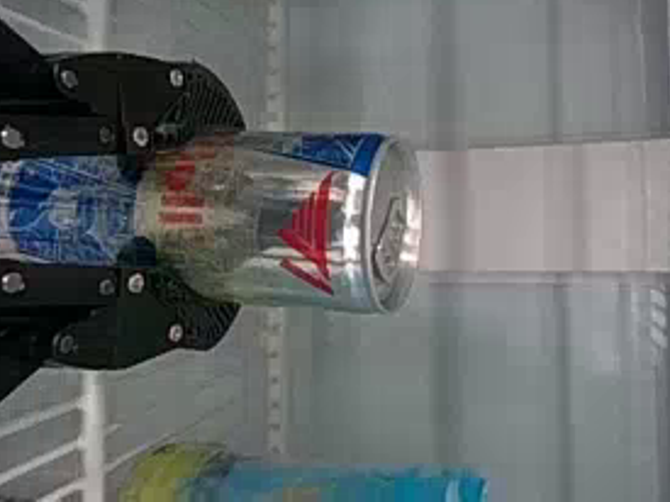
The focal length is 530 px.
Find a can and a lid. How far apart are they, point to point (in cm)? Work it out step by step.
Can: at (276, 215), depth ~ 14.1 cm
Lid: at (391, 227), depth ~ 15.0 cm
Gap across the image ~ 3.0 cm
Depth gap = 15.0 - 14.1 = 0.9 cm
Straight-line distance = sqrt(gap across the image**2 + depth gap**2) = sqrt(3.0**2 + 0.9**2) = 3.1 cm
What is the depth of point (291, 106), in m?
0.406
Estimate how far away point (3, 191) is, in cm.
15.1
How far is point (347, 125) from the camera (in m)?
0.397
